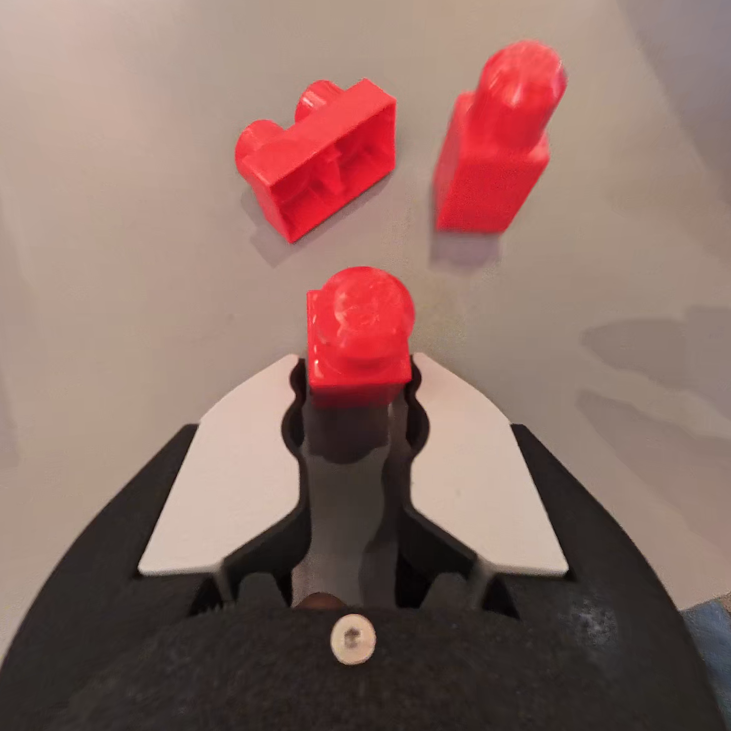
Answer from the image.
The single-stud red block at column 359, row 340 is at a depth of 3.8 inches.
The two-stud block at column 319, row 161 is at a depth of 6.1 inches.
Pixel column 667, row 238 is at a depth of 6.8 inches.
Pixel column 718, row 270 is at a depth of 6.6 inches.
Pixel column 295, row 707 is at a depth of 1.6 inches.
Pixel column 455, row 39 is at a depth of 8.0 inches.
